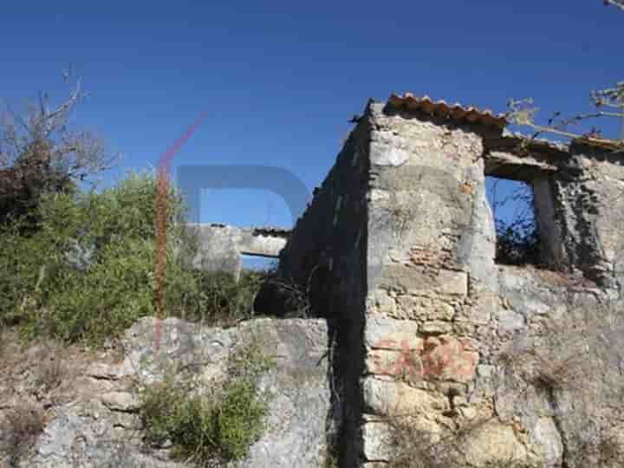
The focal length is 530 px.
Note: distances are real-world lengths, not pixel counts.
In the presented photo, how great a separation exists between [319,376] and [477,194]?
2448mm

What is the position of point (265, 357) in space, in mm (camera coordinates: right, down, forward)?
(-431, 1147, 4895)

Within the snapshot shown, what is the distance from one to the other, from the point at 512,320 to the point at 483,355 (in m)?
0.52

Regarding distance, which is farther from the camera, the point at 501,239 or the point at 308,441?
the point at 501,239

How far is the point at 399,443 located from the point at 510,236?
344 centimetres

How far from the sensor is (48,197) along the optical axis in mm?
6328

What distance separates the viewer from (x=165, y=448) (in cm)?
447

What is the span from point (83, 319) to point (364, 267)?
2.69 m

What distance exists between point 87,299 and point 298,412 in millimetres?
2264

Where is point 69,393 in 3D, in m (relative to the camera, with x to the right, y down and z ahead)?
(-2.09, 1.38, 4.55)

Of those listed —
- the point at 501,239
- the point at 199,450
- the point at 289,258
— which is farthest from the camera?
the point at 289,258

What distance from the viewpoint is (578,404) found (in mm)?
5082

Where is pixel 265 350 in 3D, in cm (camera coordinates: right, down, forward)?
(-44, 110, 497)

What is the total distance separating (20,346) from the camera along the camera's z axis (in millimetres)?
4781

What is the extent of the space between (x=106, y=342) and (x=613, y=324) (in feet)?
16.8

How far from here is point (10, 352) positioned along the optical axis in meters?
4.71

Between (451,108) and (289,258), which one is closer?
(451,108)

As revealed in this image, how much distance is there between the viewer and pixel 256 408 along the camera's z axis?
4.63 meters

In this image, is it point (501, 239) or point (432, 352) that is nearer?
point (432, 352)

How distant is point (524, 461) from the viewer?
473cm

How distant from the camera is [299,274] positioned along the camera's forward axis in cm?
767

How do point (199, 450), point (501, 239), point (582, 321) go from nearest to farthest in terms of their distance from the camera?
point (199, 450), point (582, 321), point (501, 239)

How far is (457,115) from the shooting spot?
5.57m
